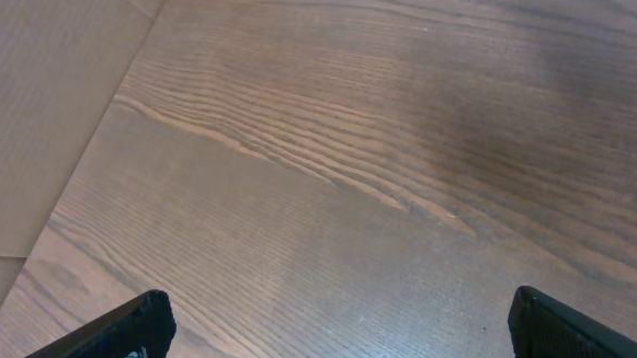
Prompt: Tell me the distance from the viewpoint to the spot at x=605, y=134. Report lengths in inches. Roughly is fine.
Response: Close to 11 inches.

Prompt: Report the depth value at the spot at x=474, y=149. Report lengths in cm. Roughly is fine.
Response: Its depth is about 30 centimeters.

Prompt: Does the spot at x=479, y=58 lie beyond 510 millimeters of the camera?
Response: No

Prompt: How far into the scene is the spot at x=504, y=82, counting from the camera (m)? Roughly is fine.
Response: Roughly 0.31 meters from the viewpoint.

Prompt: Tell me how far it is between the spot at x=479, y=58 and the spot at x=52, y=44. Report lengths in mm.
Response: Approximately 493 millimeters.

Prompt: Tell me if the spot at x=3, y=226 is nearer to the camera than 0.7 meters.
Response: Yes

